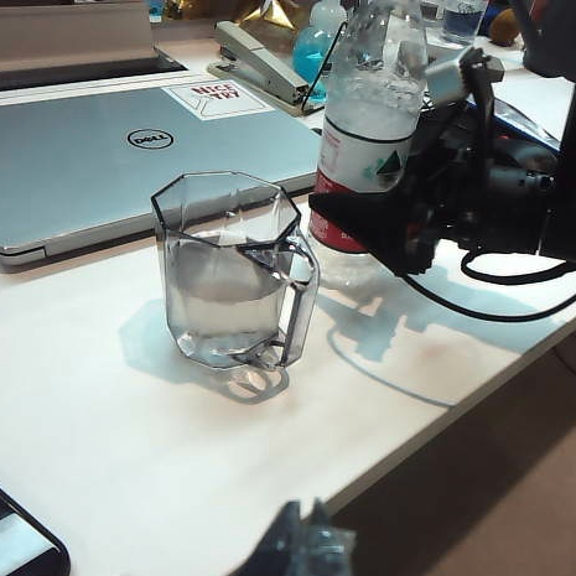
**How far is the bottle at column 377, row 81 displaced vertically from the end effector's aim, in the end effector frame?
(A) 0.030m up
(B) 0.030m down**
(A) 0.030m up

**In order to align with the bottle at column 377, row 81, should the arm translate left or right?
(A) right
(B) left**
(A) right

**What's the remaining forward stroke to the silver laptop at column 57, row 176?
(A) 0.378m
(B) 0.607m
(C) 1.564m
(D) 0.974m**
(A) 0.378m

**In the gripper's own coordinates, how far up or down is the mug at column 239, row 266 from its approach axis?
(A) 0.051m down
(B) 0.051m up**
(A) 0.051m down

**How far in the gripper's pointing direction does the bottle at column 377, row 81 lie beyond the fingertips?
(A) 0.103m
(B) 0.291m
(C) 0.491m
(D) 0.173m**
(B) 0.291m

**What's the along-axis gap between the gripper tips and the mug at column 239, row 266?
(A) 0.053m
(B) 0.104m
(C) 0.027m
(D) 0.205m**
(D) 0.205m

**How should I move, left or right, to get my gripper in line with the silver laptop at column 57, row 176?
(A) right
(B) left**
(B) left

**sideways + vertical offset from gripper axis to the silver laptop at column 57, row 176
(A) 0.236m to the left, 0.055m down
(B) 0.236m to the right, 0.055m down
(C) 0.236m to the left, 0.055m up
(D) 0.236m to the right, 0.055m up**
(A) 0.236m to the left, 0.055m down

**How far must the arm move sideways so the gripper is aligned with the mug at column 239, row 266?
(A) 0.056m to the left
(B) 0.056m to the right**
(A) 0.056m to the left

